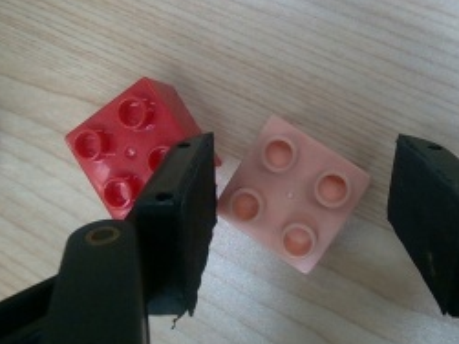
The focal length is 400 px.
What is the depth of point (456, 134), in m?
0.117
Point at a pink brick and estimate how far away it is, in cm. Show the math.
Position in the image: (295, 189)
Opposite edges: (242, 161), (341, 227)
Size in pixels = sqrt((341 - 242)^2 + (227 - 161)^2) = 119 px
Actual size: about 3.1 cm
Depth = focal length * actual size / size in pixels = 400 * 3.1 / 119 = 10.4 cm
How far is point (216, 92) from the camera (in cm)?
12.8
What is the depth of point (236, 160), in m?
0.128
